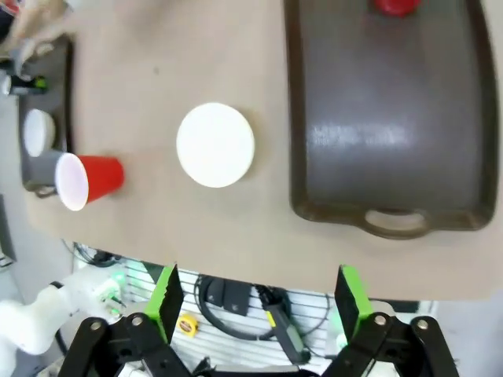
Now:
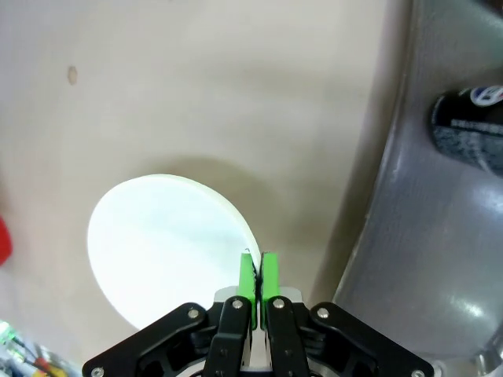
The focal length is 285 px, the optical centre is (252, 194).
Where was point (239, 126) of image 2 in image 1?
[233, 70]
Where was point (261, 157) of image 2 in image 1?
[244, 80]
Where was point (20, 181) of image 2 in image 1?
[132, 132]
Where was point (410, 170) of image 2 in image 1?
[316, 63]
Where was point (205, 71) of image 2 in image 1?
[215, 52]
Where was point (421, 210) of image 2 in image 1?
[332, 81]
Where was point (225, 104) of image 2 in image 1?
[225, 63]
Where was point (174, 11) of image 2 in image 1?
[197, 32]
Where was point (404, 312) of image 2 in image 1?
[354, 151]
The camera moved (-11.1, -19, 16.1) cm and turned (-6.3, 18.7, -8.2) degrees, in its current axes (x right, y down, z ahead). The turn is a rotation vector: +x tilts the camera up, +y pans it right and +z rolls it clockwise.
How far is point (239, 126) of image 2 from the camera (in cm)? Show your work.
Same point in image 1: (233, 70)
Lens distortion: too large to triangulate
Depth by eye ≈ 18.3 cm
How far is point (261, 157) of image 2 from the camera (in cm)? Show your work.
Same point in image 1: (244, 80)
Lens distortion: too large to triangulate
Depth by eye ≈ 18.8 cm
